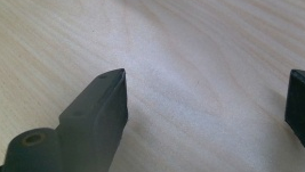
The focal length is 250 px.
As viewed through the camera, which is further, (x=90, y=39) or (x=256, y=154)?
(x=90, y=39)

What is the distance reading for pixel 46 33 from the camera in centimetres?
14.4

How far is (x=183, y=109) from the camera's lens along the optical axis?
11.3cm

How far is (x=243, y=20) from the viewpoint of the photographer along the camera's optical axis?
0.12 m

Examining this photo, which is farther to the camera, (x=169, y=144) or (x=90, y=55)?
(x=90, y=55)

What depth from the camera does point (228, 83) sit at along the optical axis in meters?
0.11

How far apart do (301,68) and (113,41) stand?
0.312 ft

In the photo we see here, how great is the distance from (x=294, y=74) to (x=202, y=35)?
0.06 metres

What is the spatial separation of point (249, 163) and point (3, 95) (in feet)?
0.39

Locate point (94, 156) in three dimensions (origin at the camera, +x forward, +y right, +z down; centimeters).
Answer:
(7.0, -1.5, 1.9)

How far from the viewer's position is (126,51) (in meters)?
0.13

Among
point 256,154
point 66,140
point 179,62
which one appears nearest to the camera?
point 66,140

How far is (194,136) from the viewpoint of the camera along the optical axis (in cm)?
10.7

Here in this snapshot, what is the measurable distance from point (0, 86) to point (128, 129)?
7.1 centimetres

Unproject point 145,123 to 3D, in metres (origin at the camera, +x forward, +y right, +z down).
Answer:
(0.113, -0.003, 0.017)

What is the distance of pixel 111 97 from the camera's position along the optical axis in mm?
80

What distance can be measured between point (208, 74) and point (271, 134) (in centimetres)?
3.9

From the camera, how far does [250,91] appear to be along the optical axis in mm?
110

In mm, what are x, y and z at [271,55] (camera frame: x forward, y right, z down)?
(115, 59, -15)

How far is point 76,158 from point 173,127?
1.96 inches

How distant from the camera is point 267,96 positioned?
0.354 feet

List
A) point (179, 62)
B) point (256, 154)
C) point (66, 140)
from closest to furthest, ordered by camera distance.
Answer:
point (66, 140) < point (256, 154) < point (179, 62)
